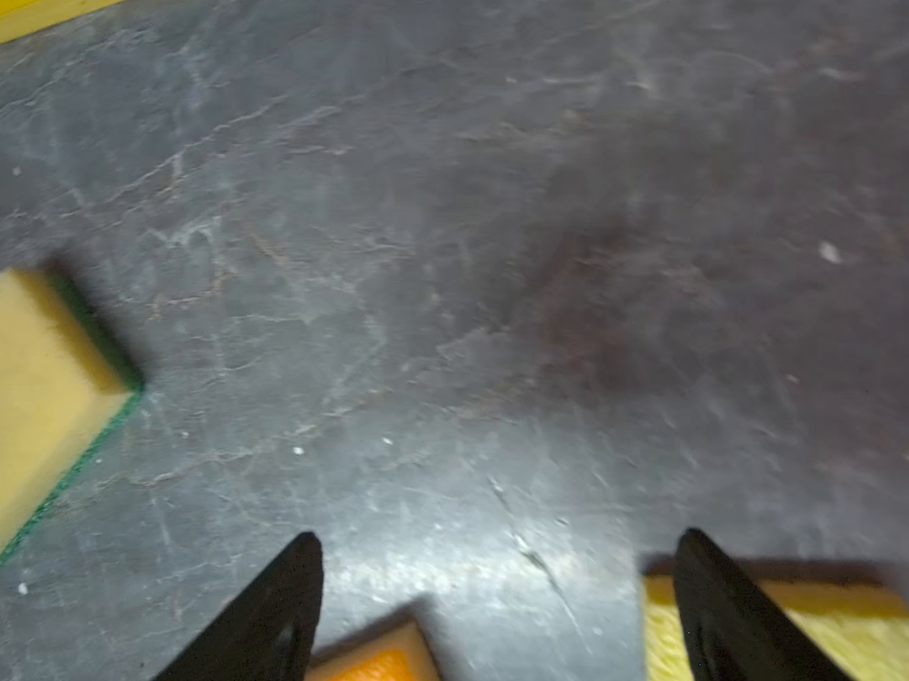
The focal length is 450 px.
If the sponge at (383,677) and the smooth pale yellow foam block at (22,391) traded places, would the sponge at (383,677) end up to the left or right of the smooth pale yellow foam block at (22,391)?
left

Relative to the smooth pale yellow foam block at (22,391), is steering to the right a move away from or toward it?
away from

